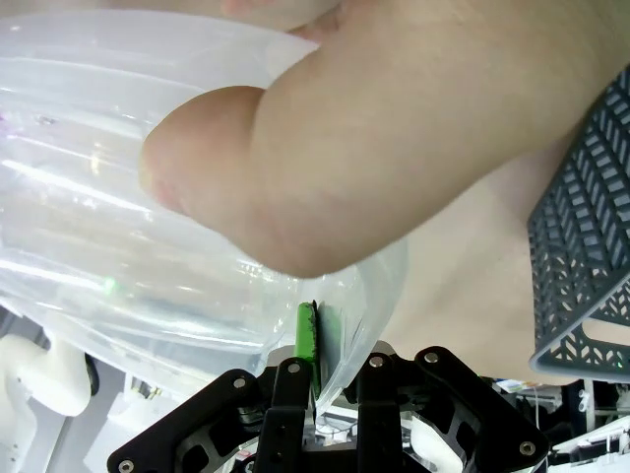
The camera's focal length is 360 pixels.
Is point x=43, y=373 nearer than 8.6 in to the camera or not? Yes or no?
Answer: No
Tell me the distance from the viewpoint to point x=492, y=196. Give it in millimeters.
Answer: 260 mm
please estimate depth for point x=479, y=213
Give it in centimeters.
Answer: 27.7 cm
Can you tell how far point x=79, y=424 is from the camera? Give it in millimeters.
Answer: 2183 mm
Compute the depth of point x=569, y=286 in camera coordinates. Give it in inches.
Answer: 7.1 in
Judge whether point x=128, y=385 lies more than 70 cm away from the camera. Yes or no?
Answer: Yes
